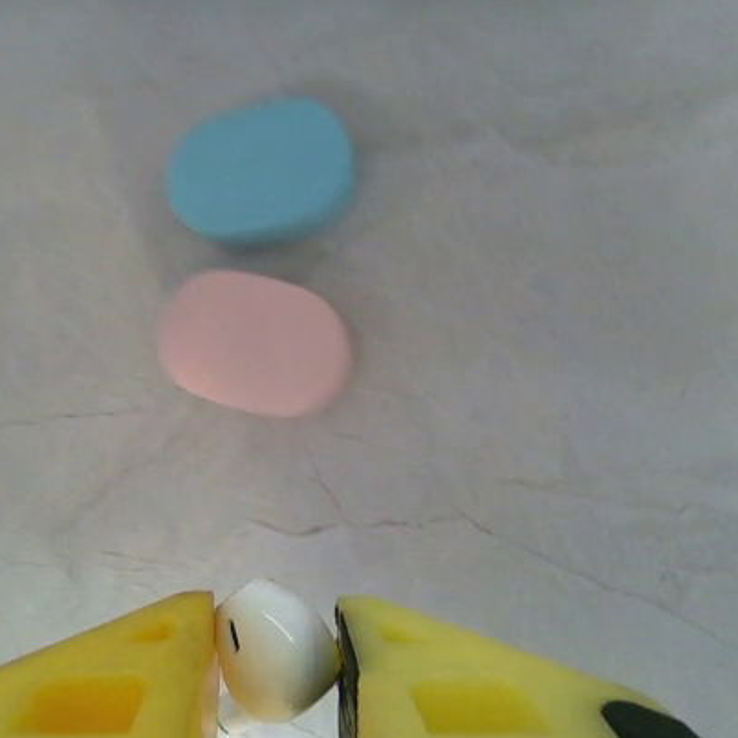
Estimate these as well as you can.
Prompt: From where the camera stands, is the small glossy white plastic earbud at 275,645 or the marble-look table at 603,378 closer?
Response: The small glossy white plastic earbud is closer to the camera.

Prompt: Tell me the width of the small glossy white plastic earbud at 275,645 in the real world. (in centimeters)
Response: About 1.4 cm across.

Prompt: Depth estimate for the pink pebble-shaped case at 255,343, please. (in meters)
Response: I'd say 0.216 m.

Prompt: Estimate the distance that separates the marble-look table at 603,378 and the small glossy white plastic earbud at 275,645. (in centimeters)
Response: About 16.5 cm.

